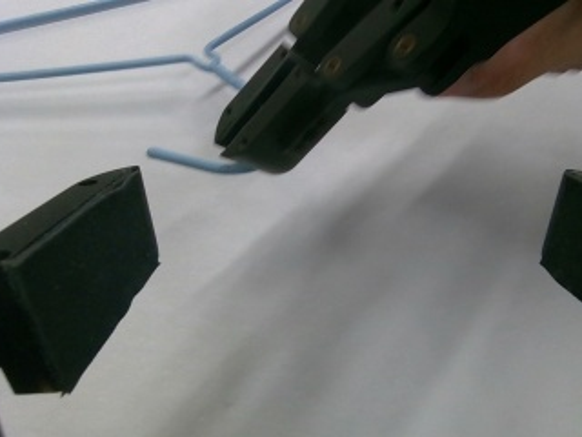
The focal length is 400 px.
The range from the camera to the spot at (288, 266) is 18 centimeters.
As for the spot at (211, 46) and the spot at (51, 142), the farther away is the spot at (211, 46).
The depth at the spot at (4, 91) is 22 centimeters.
When the spot at (453, 374) and the spot at (564, 82) are compared by distance to the camera, the closer is the spot at (453, 374).
The z-distance from the camera to the spot at (441, 388) is 15 centimeters.
The straight-line distance between the spot at (4, 91) and the spot at (441, 388) is 25 centimeters.
